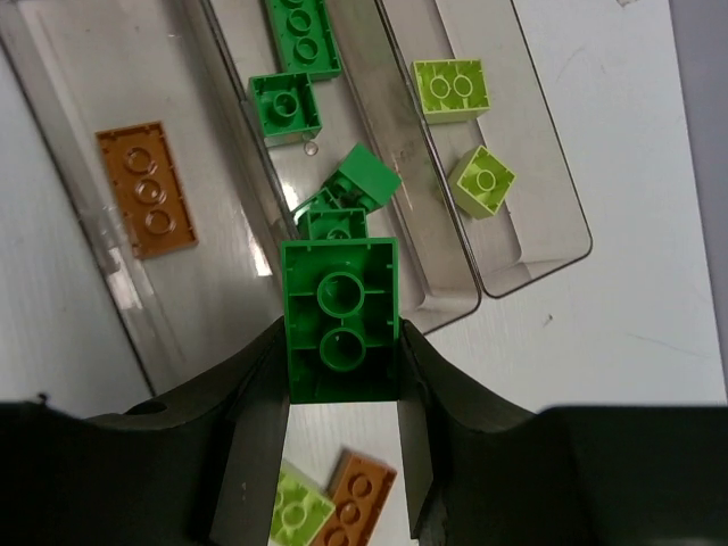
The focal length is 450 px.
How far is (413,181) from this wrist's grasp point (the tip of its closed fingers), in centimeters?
12.4

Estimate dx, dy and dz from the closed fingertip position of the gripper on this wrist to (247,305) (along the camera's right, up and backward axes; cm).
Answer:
(-5.9, 0.2, -9.8)

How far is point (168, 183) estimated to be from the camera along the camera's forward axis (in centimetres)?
22.7

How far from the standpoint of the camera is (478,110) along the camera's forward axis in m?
0.274

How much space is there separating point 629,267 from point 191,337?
315mm

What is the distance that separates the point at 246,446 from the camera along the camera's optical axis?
0.084 m

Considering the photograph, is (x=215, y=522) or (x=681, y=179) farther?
(x=681, y=179)

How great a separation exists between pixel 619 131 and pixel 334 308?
32.1cm

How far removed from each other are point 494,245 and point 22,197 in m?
0.269

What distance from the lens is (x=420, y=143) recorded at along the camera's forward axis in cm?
22.2

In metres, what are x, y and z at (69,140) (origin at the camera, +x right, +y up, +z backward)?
(-0.148, 0.070, -0.221)

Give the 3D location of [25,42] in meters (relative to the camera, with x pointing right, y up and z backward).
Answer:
(-0.166, 0.116, -0.217)

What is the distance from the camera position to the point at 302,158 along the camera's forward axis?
25.8 cm

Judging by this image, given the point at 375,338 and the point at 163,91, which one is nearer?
the point at 375,338

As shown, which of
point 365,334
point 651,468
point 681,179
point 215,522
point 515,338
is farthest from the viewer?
point 681,179

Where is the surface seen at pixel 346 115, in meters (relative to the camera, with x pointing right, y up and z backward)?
(-0.011, 0.099, -0.268)

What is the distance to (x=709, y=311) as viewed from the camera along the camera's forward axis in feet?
1.197

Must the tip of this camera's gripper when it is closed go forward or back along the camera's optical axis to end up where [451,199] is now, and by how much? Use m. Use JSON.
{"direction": "forward", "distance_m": 0.071}

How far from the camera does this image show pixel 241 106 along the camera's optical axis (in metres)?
0.191

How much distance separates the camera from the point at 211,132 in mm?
243

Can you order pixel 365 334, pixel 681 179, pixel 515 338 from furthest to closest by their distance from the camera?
1. pixel 681 179
2. pixel 515 338
3. pixel 365 334

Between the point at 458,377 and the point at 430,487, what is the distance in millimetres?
29

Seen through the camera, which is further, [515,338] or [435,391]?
[515,338]

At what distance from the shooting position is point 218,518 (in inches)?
2.78

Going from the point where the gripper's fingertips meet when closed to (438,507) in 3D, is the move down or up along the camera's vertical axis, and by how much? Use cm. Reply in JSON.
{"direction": "down", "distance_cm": 1.9}

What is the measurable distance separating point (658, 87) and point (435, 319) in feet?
0.957

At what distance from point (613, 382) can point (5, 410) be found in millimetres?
372
